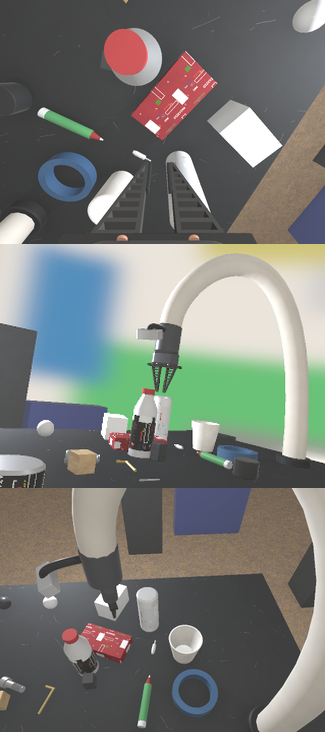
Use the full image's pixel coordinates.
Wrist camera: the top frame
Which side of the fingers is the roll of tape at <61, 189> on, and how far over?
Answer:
left: 0.209 metres
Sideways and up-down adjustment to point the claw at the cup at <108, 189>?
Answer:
left: 0.088 metres, down: 0.107 metres
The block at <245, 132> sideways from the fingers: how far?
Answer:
right: 0.130 metres
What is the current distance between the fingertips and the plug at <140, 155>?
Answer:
0.160 metres
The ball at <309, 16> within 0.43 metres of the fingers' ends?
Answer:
yes
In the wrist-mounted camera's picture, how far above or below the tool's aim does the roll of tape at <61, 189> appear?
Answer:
down: 0.155 metres
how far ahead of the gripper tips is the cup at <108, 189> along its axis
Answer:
0.079 metres
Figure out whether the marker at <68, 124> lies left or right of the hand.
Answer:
left
